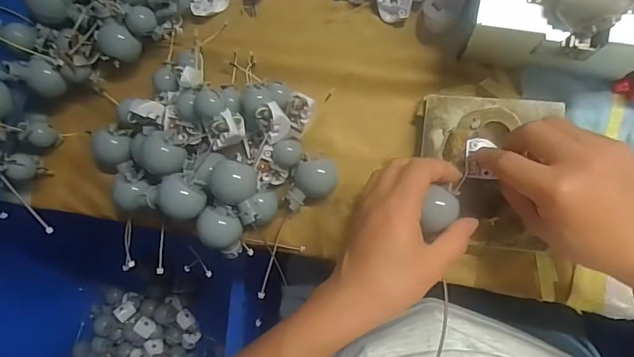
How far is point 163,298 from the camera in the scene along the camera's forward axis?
0.77 meters

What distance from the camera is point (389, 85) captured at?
15.13 inches

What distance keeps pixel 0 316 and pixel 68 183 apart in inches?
14.69

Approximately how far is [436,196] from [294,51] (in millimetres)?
189

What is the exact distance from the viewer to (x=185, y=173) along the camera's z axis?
13.42 inches

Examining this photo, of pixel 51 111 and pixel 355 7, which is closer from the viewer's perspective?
pixel 355 7

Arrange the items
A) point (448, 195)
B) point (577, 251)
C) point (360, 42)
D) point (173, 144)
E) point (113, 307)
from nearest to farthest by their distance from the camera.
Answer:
1. point (577, 251)
2. point (448, 195)
3. point (173, 144)
4. point (360, 42)
5. point (113, 307)

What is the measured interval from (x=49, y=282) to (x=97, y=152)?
0.46m

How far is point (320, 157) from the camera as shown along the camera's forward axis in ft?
1.19

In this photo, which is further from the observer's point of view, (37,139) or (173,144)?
(37,139)

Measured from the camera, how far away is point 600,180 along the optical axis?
0.25 metres

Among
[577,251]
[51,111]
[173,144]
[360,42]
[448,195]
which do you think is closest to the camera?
[577,251]

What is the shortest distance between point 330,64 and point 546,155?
0.20 meters

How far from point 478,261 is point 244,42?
0.926 feet

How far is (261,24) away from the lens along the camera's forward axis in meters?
0.41

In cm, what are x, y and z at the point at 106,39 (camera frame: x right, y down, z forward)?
(-18.9, -12.5, 39.2)

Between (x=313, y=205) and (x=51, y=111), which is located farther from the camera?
(x=51, y=111)

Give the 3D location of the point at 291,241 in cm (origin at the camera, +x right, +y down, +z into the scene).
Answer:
(-2.2, 5.5, 38.0)

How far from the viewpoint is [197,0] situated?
0.41 metres

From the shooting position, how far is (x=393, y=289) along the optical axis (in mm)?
272

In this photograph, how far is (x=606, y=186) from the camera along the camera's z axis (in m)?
0.25

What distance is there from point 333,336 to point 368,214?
3.09 inches

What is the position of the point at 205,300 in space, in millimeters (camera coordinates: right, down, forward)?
(-197, 216, 771)
